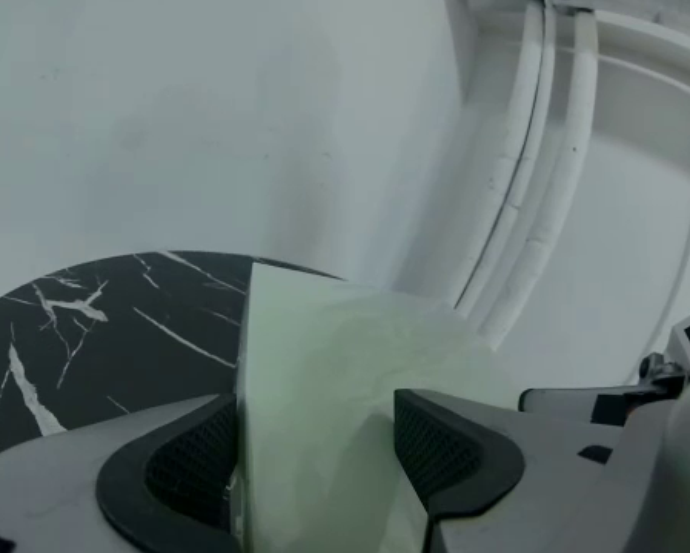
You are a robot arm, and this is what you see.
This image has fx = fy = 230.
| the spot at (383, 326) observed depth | 0.15 metres |
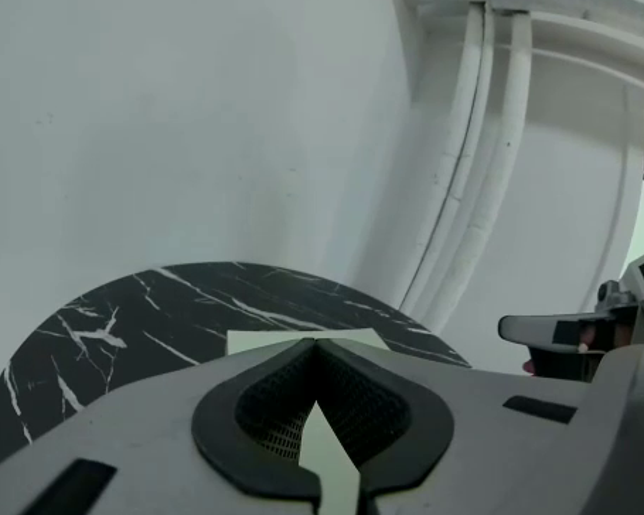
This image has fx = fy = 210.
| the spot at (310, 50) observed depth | 0.42 metres |
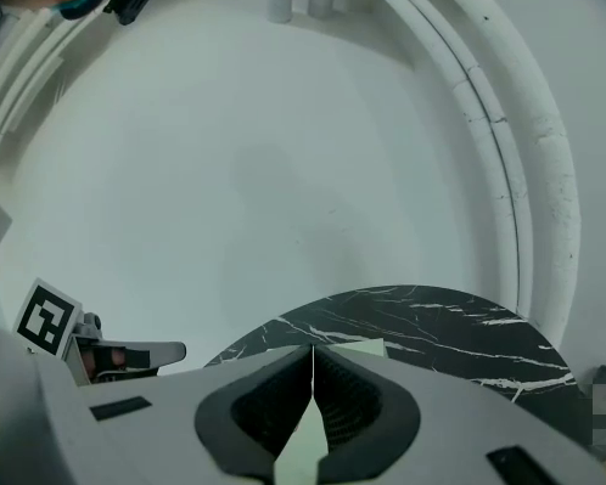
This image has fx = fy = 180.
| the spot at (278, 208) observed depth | 0.63 metres |
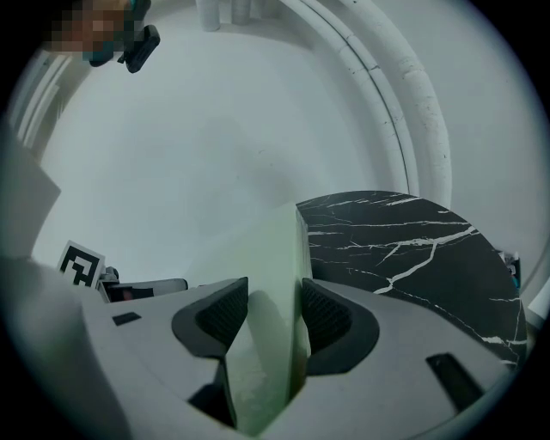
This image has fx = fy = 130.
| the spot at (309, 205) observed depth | 0.48 metres |
